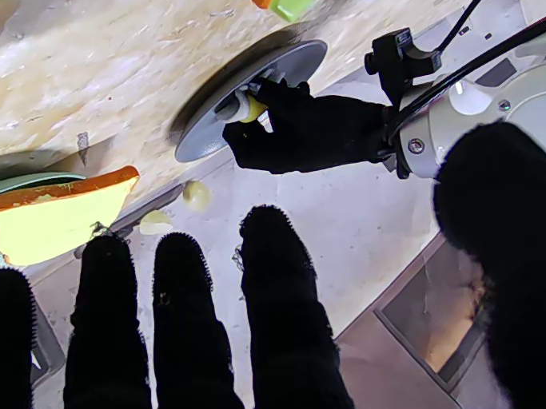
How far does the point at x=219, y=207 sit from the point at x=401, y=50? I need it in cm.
39.2
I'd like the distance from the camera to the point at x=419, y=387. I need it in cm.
67.3
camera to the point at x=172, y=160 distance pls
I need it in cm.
50.0
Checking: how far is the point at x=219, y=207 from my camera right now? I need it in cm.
65.9
